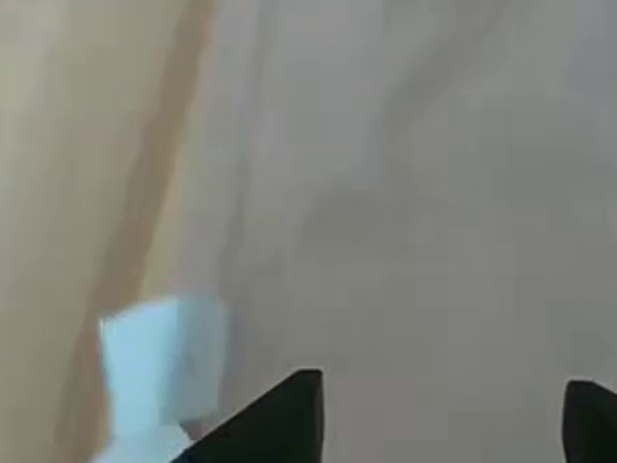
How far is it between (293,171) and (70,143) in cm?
5.8

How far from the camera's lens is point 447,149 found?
15.3 cm

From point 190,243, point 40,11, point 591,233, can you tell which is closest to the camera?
point 591,233

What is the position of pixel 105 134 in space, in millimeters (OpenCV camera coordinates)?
(-49, -23, 174)

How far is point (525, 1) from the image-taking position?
15.6cm

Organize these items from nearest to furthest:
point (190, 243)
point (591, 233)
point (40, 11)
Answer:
point (591, 233)
point (190, 243)
point (40, 11)

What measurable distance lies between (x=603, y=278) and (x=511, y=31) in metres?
0.061

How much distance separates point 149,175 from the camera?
0.553ft

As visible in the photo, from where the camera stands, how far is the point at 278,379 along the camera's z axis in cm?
15.1

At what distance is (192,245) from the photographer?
162 millimetres

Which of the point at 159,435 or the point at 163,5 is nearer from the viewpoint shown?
the point at 159,435

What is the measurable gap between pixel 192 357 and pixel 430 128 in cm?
7.7

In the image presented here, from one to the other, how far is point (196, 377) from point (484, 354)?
0.066 metres

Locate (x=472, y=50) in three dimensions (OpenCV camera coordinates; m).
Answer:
(0.039, -0.042, 0.156)

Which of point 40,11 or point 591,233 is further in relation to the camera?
point 40,11

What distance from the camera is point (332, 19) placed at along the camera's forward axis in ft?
0.545

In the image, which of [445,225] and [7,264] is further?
[7,264]

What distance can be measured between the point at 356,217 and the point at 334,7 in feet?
0.173

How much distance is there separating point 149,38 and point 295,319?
3.19 inches

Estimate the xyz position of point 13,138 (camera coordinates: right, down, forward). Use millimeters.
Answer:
(-74, -23, 179)

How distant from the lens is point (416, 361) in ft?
0.473

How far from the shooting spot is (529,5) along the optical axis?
0.155 m

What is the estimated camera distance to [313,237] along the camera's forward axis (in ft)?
0.511
